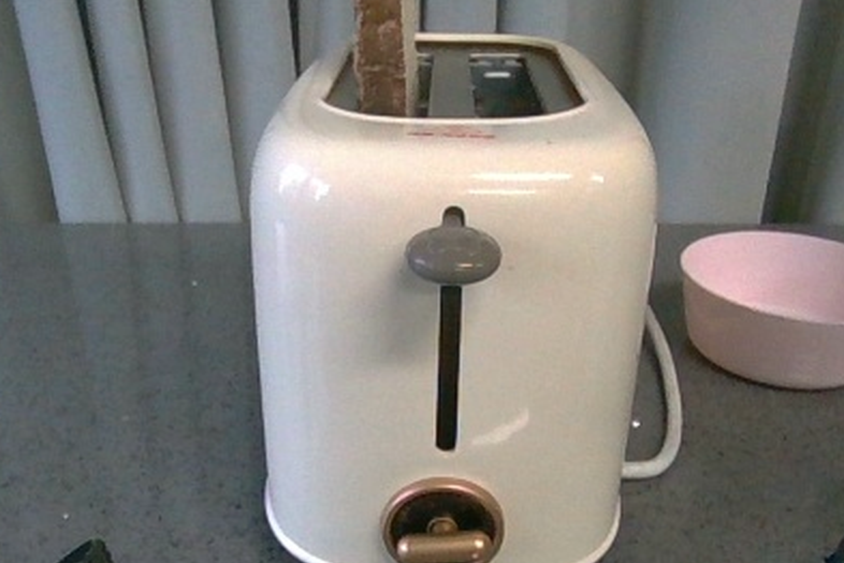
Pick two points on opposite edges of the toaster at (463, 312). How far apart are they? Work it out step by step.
True size ≈ 11.4 cm
Opposite edges: (256, 312), (643, 312)
Size in the image = 643 − 256 = 387 px
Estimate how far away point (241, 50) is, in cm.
57.6
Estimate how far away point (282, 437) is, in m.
0.275
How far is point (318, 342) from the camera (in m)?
0.248
